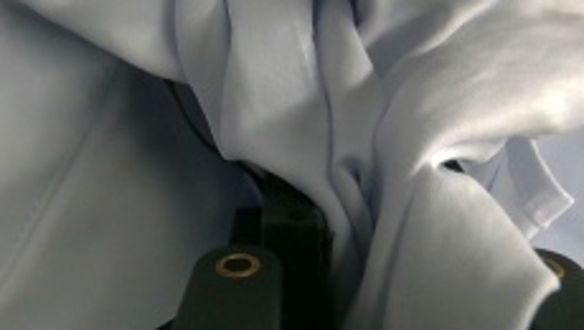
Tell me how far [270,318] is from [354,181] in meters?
0.028

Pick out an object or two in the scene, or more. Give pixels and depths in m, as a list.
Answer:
- cloth [430,173]: 0.071 m

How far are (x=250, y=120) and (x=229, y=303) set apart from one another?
33mm

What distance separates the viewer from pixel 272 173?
0.290 feet

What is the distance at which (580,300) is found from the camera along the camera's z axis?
0.063 meters

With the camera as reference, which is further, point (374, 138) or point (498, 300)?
point (374, 138)

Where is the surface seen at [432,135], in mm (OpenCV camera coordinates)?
(19, -4, 74)

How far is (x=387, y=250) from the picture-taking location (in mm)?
71

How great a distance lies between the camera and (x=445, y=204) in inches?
2.68

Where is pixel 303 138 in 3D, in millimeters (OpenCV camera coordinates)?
(2, -4, 88)

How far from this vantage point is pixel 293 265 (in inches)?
3.15

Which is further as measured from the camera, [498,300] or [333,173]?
[333,173]

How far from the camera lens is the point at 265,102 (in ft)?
0.292

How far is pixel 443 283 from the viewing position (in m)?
0.064

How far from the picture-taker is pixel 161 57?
0.101 meters

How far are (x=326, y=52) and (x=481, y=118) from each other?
29mm
